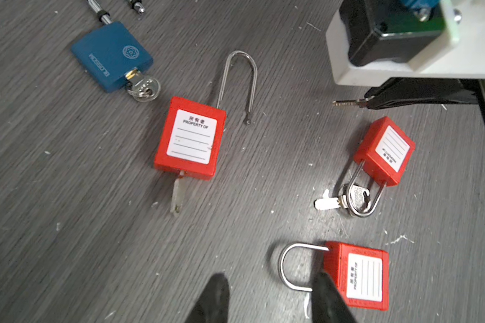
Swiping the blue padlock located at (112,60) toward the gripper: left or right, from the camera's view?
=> Right.
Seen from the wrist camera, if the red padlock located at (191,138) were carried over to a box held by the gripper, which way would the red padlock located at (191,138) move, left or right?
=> Right.
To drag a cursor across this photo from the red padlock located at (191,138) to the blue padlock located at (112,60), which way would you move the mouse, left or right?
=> Left.
